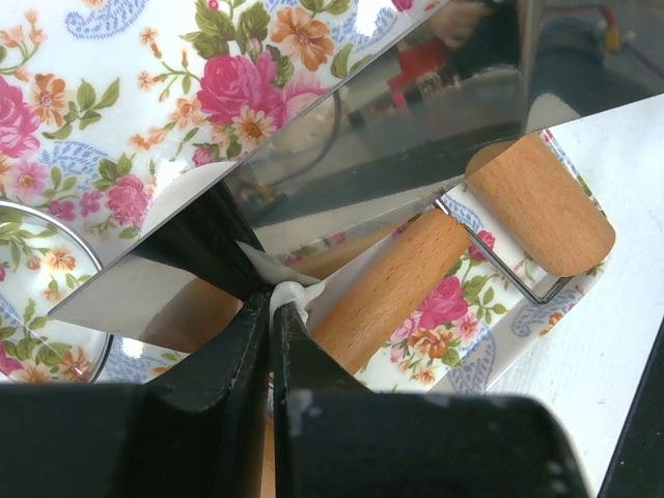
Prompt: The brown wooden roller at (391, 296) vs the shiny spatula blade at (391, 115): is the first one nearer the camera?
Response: Nope.

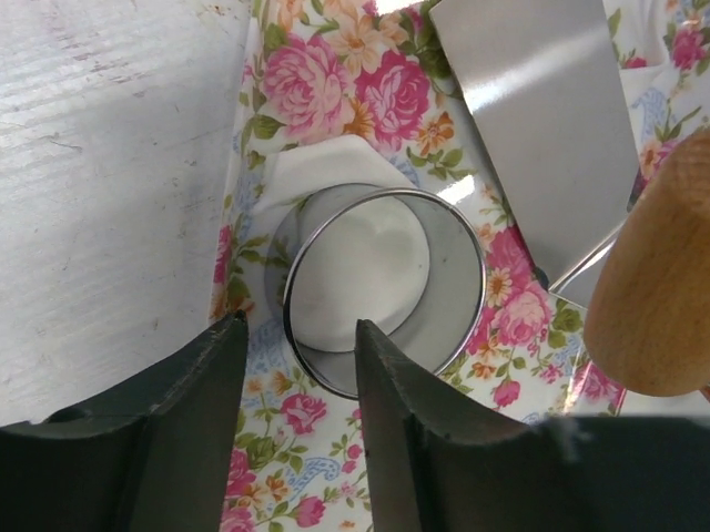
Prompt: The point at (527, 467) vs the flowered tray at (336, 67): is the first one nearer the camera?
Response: Yep.

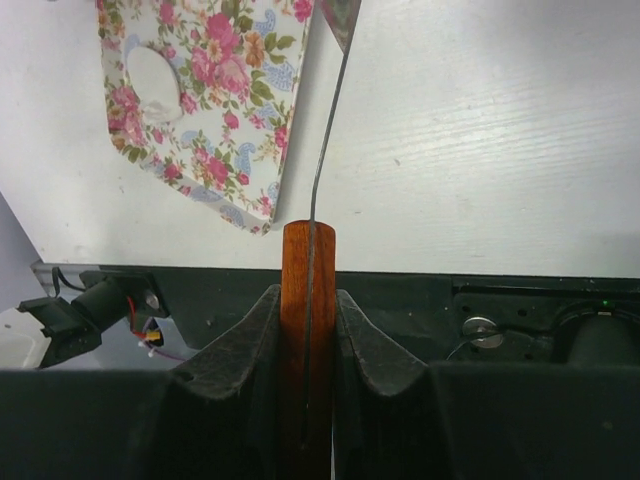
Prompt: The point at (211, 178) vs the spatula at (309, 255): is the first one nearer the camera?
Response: Nope.

